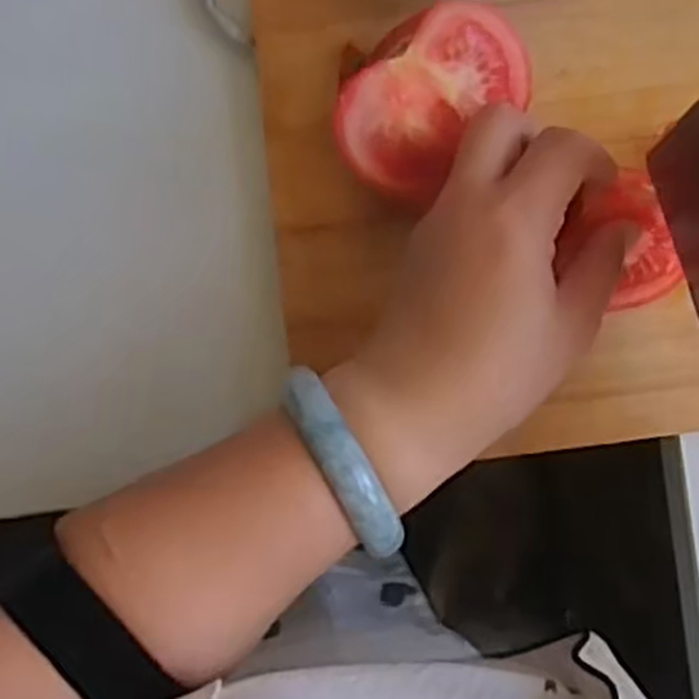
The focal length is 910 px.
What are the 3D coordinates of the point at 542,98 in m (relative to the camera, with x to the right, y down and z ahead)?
(0.085, -0.110, 0.382)

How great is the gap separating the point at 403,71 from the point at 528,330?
112mm

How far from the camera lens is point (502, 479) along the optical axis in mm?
1196

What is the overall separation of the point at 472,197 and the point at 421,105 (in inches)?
2.19

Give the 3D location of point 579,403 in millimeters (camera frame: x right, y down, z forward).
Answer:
(101, 22, 391)

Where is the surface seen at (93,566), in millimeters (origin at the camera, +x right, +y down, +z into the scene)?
(-71, 61, 282)

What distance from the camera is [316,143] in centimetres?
38.7

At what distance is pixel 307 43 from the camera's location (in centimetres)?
38.9

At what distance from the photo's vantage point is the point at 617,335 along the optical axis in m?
0.39

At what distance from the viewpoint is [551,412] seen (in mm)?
391

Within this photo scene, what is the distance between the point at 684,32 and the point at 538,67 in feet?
0.22

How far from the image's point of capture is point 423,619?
18.93 inches

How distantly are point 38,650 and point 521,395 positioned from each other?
0.16 meters

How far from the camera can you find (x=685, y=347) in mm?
380

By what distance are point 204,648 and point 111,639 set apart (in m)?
0.03

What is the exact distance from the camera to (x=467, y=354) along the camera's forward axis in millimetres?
301

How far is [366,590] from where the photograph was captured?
0.51 meters
